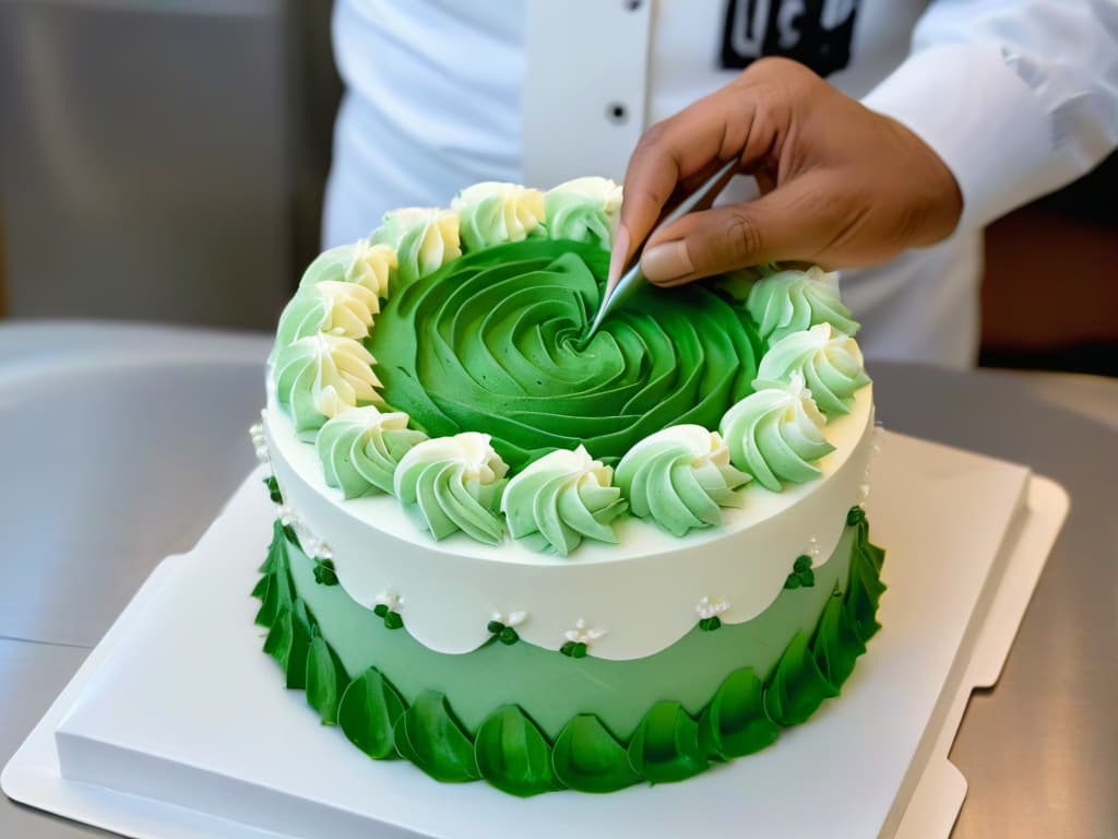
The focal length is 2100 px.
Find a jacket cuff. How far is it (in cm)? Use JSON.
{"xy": [974, 125], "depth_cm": 81.9}
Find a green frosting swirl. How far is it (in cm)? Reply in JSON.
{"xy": [544, 359], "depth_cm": 70.6}
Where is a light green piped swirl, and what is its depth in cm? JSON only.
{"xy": [681, 477], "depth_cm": 64.3}
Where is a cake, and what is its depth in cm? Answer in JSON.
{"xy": [562, 500], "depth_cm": 63.5}
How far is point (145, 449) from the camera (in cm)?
86.0
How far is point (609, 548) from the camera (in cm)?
64.1
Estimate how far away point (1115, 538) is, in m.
0.832
